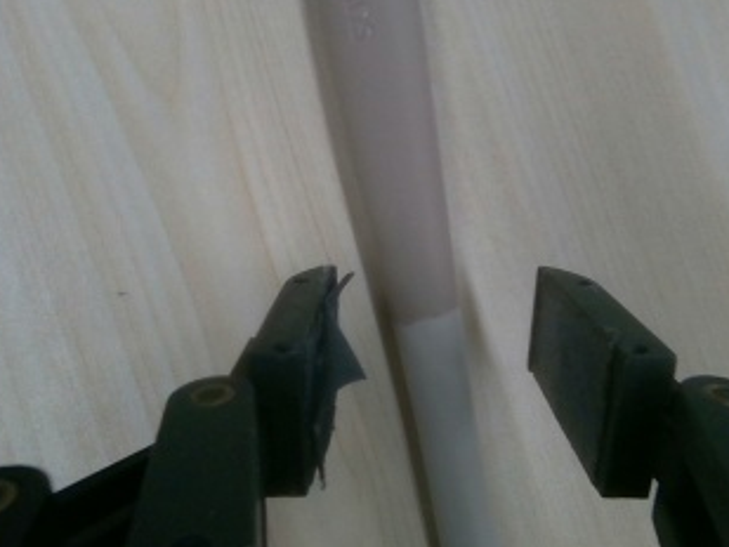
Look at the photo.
Which of pixel (414,203) or pixel (64,302) is the shorter distance from the camera?

Pixel (414,203)

From the camera's point of view, is pixel (614,182) or pixel (395,178) farther away?

Pixel (614,182)

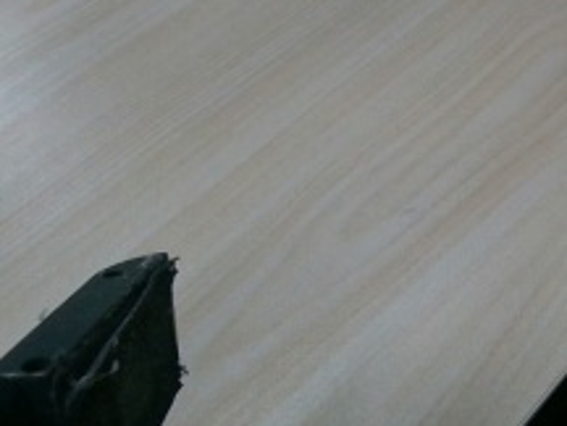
From the camera's point of view, is pixel (253,266) or pixel (263,395) farther away?

Pixel (253,266)

